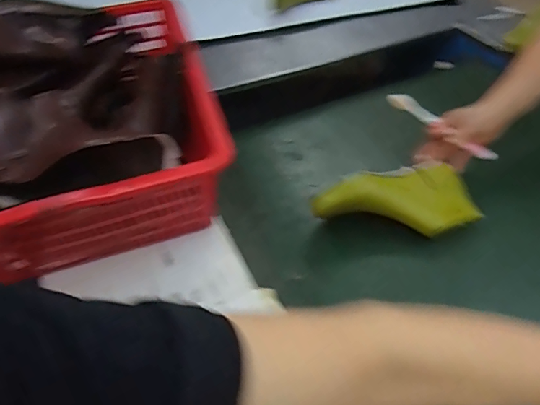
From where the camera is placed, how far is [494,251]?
57.9cm

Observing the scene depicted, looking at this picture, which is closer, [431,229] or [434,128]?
[431,229]

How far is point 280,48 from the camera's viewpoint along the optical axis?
0.980m

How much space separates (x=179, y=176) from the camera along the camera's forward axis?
0.478 meters

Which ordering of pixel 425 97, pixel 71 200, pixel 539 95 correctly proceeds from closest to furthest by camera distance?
pixel 71 200 < pixel 539 95 < pixel 425 97

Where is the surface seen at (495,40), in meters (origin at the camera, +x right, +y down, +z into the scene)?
(0.550, -0.394, 1.011)

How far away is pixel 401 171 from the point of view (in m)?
0.666

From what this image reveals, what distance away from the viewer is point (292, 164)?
0.759 m

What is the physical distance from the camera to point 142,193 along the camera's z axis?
498mm

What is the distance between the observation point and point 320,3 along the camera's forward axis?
106.5 centimetres

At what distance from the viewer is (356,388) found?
0.787 ft

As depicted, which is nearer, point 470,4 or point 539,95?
point 539,95

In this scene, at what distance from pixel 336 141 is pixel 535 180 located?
388 millimetres

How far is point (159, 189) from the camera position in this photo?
1.649ft

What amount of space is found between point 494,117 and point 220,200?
45.8 centimetres

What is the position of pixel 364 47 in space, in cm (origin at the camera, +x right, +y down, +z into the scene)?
(22.3, -36.3, 98.9)

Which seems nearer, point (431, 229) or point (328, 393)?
point (328, 393)

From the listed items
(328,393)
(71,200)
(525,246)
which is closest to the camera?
(328,393)

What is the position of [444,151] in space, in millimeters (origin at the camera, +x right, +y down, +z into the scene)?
(305, -89, 740)

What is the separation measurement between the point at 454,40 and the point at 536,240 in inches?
24.47

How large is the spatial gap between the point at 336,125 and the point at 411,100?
0.564 ft

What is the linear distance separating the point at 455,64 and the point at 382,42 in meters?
0.200

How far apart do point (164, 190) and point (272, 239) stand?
219 mm
